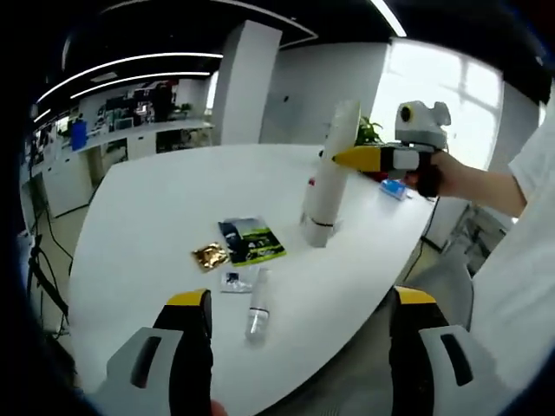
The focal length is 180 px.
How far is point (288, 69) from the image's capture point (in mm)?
2668

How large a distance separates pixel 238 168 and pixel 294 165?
0.31 m

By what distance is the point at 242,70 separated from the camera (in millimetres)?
1997

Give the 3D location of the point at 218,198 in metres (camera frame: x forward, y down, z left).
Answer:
(0.519, -0.043, 0.228)

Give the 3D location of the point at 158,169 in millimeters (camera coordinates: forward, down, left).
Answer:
(631, -194, 607)

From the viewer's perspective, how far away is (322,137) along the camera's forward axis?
267.6 cm

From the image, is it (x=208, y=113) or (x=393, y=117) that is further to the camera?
(x=208, y=113)

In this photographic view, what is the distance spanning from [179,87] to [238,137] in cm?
372.4

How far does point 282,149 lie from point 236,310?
3.790 feet

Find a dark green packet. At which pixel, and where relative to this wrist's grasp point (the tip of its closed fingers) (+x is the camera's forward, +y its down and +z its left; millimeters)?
(251, 240), offset (267, 9, 93)

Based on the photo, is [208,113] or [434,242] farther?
[208,113]

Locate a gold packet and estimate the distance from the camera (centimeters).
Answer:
[211, 254], 33.4 centimeters

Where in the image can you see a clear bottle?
(258, 304)

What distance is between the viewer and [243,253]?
0.35 meters

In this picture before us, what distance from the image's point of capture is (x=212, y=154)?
0.89 metres

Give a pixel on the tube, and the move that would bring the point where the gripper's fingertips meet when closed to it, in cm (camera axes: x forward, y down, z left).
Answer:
(327, 178), offset (7.5, -8.9, -3.9)

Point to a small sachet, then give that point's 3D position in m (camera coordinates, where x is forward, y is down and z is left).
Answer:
(232, 278), at (0.299, 0.116, 0.110)

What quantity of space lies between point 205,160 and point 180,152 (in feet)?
0.80

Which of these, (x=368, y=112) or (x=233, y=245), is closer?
(x=233, y=245)

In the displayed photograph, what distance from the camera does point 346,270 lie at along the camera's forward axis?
1.207 ft

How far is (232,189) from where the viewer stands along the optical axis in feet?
1.91

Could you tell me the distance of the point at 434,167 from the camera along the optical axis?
0.20 metres

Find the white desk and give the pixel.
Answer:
[156,200]
